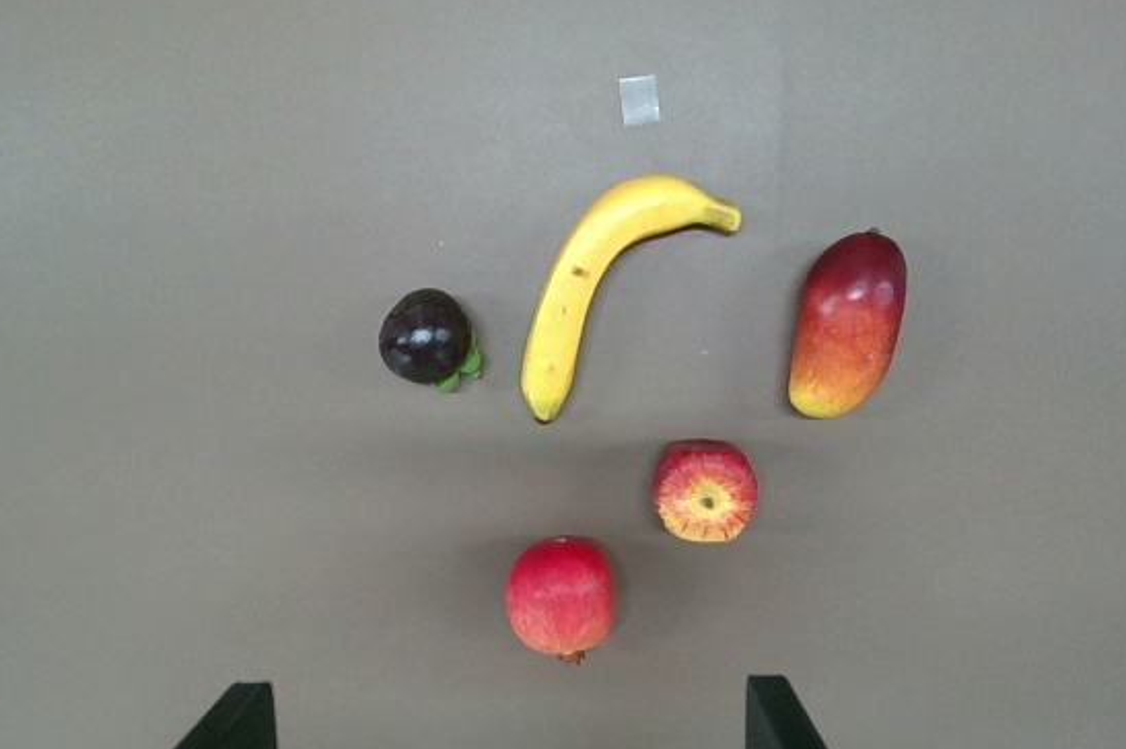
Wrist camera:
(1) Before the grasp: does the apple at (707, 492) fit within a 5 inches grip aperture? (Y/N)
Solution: Y
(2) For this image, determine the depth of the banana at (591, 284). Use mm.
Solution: 513
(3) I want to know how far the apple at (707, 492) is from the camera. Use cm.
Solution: 50.3
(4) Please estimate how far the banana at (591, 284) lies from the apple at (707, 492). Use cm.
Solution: 15.1
